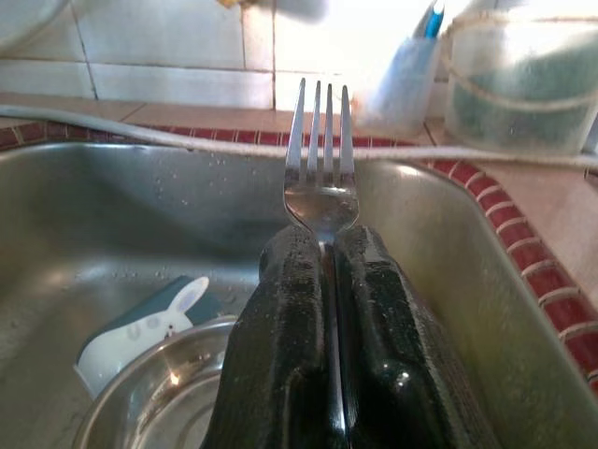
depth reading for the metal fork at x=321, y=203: 5 inches
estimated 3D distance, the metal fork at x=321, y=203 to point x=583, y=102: 9 inches
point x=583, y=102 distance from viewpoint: 10 inches
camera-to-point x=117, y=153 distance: 13 inches
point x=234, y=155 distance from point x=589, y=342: 10 inches
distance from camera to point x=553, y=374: 6 inches
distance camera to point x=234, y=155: 12 inches
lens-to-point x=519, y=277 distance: 8 inches
